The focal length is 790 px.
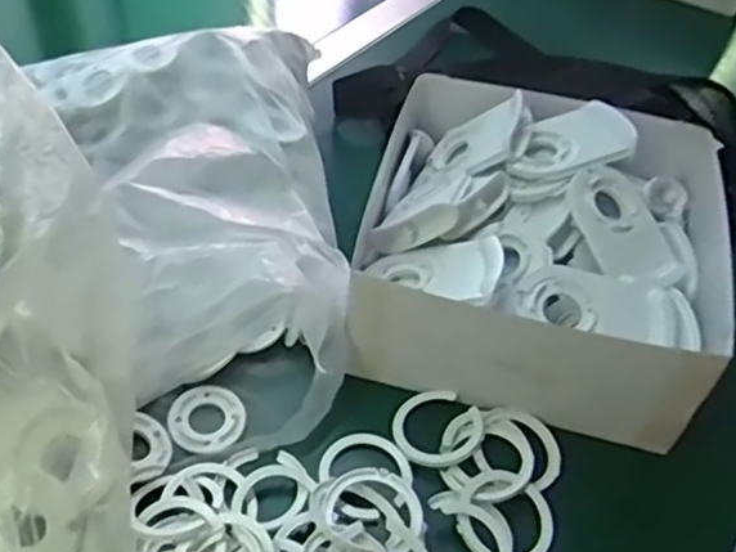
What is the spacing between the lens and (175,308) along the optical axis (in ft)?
1.39

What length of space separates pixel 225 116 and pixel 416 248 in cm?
17.9

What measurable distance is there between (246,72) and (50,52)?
7.014ft

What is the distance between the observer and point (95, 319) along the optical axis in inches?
16.54

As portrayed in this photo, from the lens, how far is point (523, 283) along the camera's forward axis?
0.45m

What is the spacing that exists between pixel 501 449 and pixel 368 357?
0.303 feet

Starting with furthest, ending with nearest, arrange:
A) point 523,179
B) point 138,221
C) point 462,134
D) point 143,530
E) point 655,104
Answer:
point 655,104, point 462,134, point 523,179, point 138,221, point 143,530

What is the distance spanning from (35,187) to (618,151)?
350 millimetres

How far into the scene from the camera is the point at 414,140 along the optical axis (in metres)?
0.57

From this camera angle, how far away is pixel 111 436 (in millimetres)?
394

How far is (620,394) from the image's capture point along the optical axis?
444mm

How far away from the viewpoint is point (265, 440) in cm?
45.0

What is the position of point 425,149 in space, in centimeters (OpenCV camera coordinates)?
(4.1, -9.1, 57.4)

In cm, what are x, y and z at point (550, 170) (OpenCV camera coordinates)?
(11.5, -6.7, 50.9)

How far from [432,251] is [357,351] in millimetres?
76

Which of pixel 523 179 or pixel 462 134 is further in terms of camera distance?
pixel 462 134

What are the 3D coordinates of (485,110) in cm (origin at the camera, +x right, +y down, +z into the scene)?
(8.1, -11.6, 55.4)

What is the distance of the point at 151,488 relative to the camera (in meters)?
0.42

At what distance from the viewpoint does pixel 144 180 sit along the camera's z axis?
45.6 cm

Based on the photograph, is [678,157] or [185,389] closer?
[185,389]

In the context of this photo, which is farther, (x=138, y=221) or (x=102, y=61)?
(x=102, y=61)

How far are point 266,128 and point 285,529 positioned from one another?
10.54 inches

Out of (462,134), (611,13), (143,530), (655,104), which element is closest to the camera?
(143,530)
